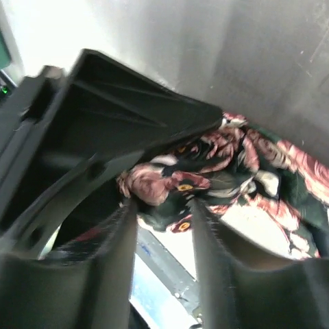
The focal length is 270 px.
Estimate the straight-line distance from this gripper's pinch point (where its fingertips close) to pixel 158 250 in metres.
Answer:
0.244

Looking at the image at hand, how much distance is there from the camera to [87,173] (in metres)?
0.105

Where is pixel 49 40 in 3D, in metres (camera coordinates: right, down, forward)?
(-0.124, -0.133, 0.292)

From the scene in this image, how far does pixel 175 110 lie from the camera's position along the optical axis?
143mm

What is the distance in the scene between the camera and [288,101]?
0.403 feet

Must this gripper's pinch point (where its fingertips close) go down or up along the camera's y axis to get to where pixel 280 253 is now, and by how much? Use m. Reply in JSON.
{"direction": "down", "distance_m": 0.040}

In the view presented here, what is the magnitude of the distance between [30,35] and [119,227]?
0.321 meters

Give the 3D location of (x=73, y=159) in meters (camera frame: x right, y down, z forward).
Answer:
(-0.036, -0.002, 0.105)

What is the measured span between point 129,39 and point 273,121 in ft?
0.378

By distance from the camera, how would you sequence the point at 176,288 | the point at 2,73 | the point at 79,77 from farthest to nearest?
the point at 2,73 → the point at 176,288 → the point at 79,77

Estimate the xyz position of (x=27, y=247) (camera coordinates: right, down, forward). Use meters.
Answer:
(-0.046, 0.027, 0.089)

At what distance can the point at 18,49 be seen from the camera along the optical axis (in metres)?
0.390

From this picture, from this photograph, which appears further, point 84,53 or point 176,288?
point 176,288

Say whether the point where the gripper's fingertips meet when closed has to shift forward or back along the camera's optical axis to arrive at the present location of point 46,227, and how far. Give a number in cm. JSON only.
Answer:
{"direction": "back", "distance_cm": 5.5}

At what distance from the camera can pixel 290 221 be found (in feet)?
0.512

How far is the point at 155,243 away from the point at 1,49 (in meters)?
0.378

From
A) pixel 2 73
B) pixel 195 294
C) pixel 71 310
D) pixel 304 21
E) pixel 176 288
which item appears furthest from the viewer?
pixel 2 73

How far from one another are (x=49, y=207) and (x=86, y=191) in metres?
0.020

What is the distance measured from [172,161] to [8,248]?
76mm

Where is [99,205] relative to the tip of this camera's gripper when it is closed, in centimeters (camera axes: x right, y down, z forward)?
(-3.9, 0.3, 0.9)

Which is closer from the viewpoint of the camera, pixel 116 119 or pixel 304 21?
pixel 304 21

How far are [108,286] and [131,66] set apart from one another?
16.6cm

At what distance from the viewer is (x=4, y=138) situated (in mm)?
107

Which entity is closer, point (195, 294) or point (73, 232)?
point (73, 232)

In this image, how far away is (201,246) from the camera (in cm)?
10.9

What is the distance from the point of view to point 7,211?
8.7 cm

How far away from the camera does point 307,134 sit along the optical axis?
12.4 centimetres
